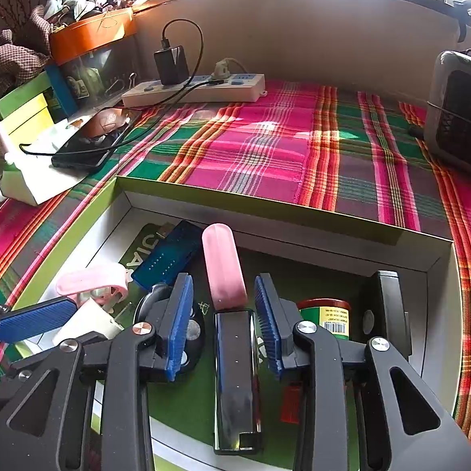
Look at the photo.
- If x were measured rightward from the left edge, which of the green-labelled red-lidded jar and the image centre would have the higher x, the object or the centre?
- The object.
- Sweeping your gaze down the frame from its upper edge, which would you notice first, the white power strip or the green-labelled red-lidded jar?
- The white power strip.
- From the viewpoint of someone looking back toward the camera, is the white power strip right of the green-labelled red-lidded jar?
- Yes.
